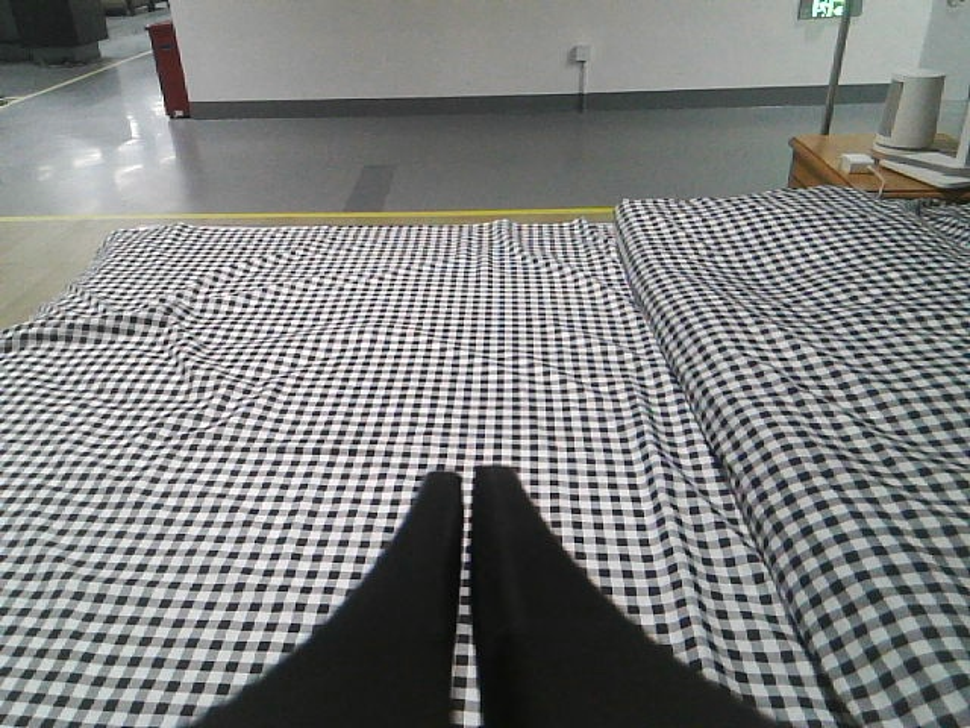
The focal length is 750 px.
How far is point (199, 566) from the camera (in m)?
0.707
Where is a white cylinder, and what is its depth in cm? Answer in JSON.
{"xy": [911, 114], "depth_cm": 172.8}
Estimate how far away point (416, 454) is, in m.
0.846
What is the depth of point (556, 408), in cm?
92.1
